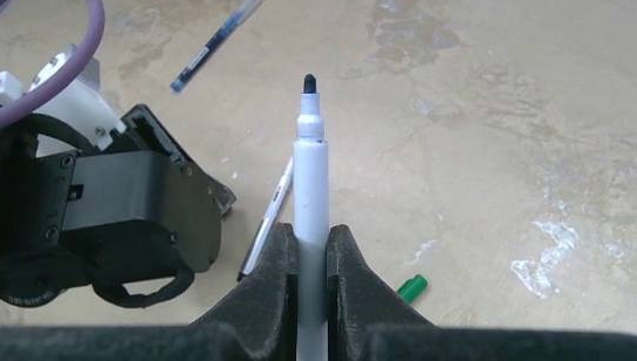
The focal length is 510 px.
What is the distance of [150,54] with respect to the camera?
582 mm

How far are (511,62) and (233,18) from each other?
30.2 centimetres

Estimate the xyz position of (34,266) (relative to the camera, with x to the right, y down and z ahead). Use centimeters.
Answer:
(-13.0, 3.9, 23.0)

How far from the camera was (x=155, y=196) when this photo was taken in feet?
0.714

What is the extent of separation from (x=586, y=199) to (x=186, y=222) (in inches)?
11.89

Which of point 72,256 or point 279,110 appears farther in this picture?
point 279,110

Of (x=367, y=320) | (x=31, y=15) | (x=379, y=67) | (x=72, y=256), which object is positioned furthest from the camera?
(x=31, y=15)

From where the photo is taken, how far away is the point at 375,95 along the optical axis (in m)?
0.475

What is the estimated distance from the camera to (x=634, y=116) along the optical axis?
401 millimetres

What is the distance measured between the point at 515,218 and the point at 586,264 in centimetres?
5.8

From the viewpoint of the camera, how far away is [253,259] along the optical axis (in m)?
0.428

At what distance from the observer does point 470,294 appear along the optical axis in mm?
374

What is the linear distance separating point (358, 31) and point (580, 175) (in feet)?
0.830

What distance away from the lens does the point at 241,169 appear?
478 millimetres

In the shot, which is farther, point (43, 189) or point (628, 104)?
point (628, 104)

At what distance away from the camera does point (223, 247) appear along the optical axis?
0.445 meters

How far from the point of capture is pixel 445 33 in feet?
1.593

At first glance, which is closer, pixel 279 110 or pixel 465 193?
pixel 465 193

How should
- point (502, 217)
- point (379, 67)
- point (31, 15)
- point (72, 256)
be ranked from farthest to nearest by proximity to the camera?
point (31, 15) → point (379, 67) → point (502, 217) → point (72, 256)

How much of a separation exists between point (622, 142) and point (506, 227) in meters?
0.116

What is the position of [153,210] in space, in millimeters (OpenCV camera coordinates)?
(-70, 13, 215)

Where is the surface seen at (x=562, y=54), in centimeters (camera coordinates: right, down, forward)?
(21.5, -11.1, 44.3)

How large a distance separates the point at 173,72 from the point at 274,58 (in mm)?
118
